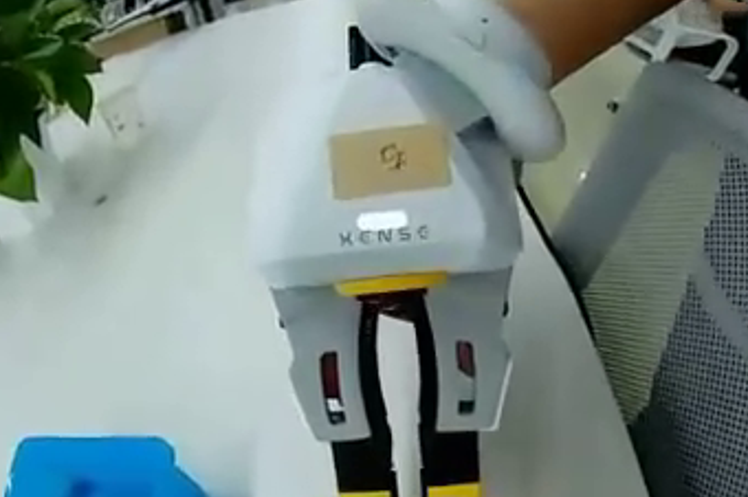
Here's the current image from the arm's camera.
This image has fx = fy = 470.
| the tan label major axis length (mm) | 25 |
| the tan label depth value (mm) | 95 |
